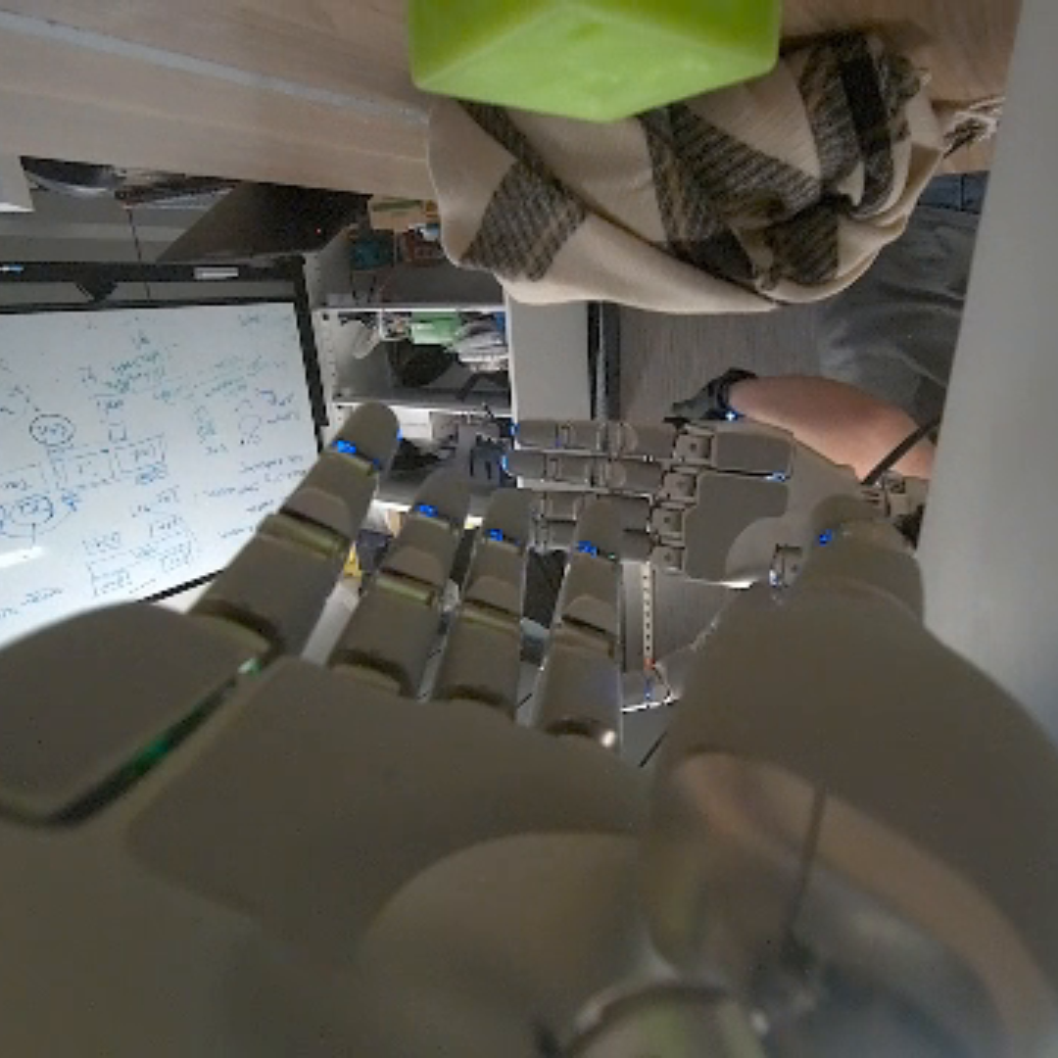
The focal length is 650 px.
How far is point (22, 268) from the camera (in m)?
1.40
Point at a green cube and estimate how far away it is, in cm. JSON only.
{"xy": [592, 60], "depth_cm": 12.6}
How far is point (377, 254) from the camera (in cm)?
196.9
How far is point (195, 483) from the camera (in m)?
1.71
